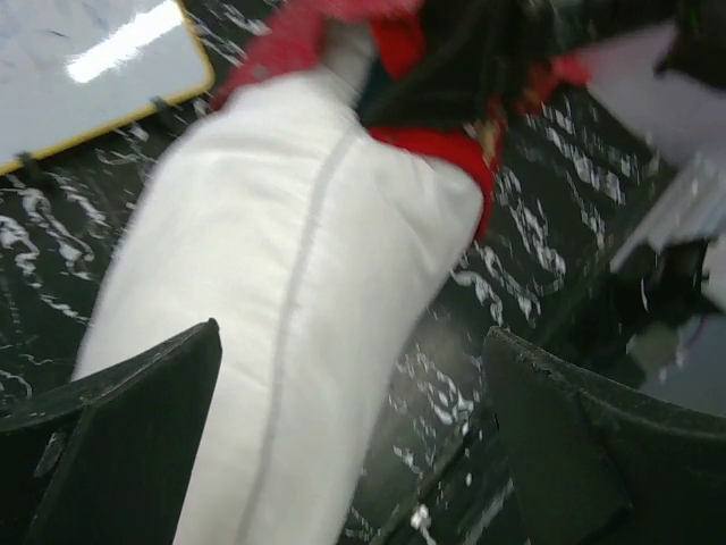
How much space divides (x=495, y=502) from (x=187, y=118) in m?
0.576

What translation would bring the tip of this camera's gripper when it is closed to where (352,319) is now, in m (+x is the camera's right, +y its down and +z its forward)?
(0.000, 0.007, 0.114)

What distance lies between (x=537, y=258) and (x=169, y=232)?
1.581 feet

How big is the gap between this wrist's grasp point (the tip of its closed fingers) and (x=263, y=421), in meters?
0.096

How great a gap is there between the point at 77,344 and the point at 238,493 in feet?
1.113

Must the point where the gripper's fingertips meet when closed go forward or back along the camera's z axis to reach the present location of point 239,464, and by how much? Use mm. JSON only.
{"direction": "forward", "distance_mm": 59}

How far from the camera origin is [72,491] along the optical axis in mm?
72

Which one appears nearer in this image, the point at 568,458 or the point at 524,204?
the point at 568,458

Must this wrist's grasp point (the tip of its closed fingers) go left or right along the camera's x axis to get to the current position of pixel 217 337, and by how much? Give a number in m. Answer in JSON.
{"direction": "left", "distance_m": 0.043}

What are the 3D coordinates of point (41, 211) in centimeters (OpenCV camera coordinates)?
(-33.8, -6.9, 47.4)

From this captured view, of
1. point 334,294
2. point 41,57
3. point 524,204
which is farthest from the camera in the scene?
point 524,204

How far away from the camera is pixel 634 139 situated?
0.675 meters

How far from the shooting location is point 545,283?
58.4 centimetres

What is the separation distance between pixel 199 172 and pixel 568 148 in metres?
0.564

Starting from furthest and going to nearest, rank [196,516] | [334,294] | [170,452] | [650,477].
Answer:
[334,294] → [196,516] → [170,452] → [650,477]

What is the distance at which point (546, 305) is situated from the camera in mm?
577

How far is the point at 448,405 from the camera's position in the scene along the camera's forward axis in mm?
519

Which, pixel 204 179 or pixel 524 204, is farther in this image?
pixel 524 204

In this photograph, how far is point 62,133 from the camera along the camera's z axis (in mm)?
465

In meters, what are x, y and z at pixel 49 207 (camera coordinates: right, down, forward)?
(-0.331, -0.074, 0.477)

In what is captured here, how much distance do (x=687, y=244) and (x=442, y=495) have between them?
390 millimetres

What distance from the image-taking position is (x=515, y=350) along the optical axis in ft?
0.385

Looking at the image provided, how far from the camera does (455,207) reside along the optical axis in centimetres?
33.1

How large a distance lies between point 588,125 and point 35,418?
756 mm

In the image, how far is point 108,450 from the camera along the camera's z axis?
0.270 ft

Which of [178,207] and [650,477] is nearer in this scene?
[650,477]

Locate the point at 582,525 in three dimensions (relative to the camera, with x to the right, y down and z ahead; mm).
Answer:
(43, 47, 82)
